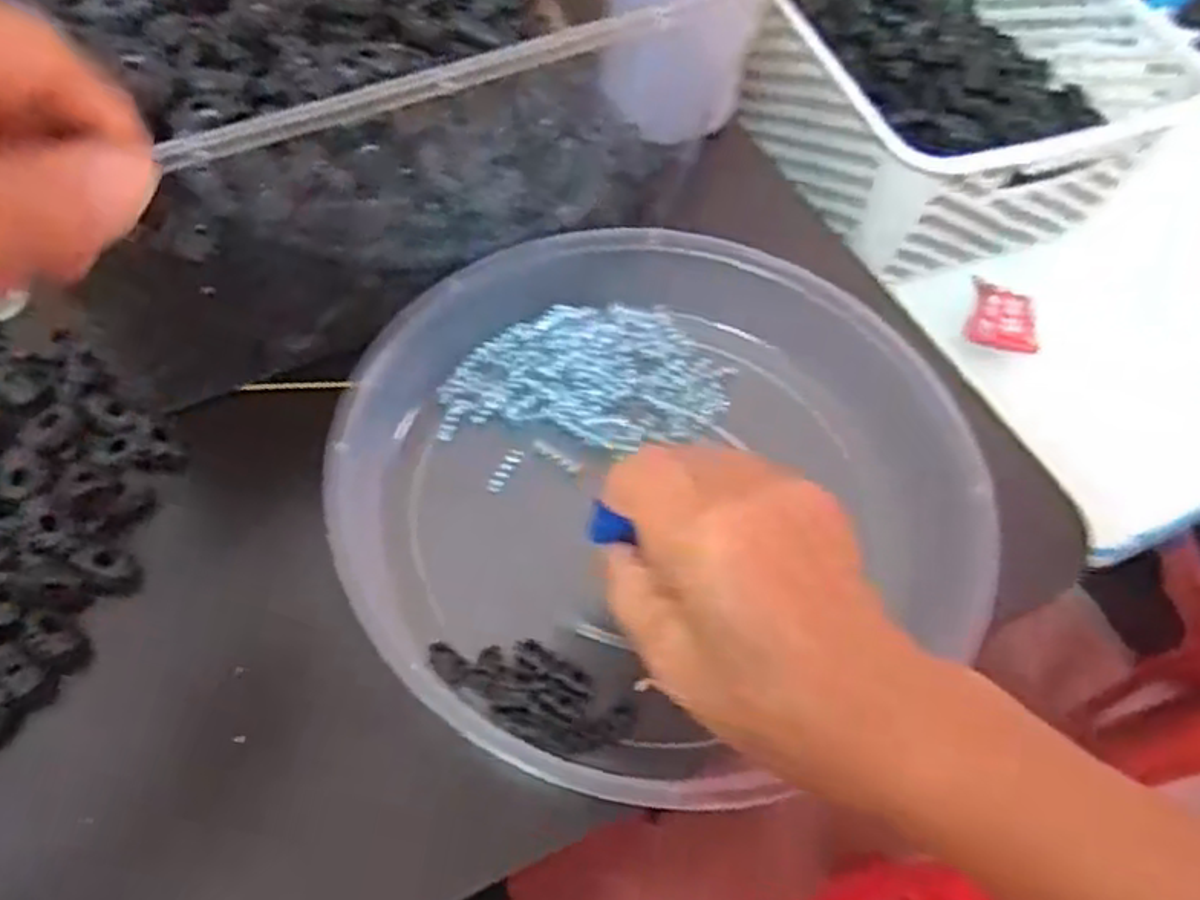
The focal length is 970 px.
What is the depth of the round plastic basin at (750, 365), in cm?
38.9
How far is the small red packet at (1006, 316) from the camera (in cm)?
56.5
